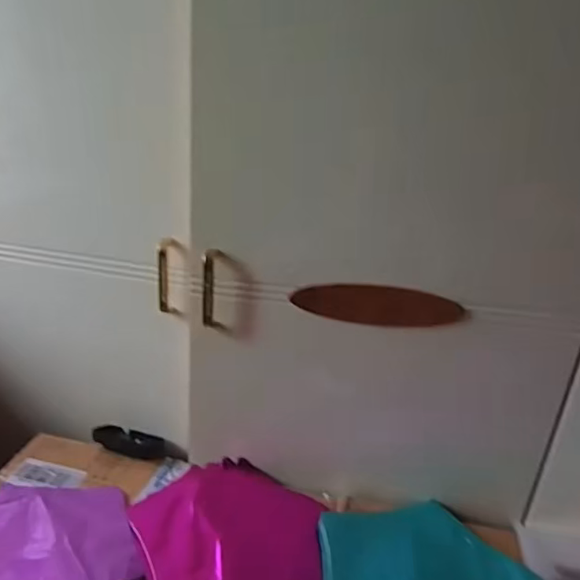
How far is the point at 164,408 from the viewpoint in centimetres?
85.9

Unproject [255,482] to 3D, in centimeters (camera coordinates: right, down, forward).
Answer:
(-5.5, 27.9, 78.3)

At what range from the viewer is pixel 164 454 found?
0.83 metres

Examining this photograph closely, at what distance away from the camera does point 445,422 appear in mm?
846

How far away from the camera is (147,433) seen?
86.3 cm

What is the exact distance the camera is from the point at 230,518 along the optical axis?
0.70 m

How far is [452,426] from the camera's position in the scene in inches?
33.25

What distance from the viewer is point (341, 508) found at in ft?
2.53

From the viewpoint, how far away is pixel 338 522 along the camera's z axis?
2.376ft

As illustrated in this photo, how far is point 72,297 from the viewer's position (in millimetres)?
861

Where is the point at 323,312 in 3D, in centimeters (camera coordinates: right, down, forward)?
(3.3, 3.3, 71.4)

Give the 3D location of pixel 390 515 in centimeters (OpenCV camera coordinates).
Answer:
(12.7, 30.6, 75.7)
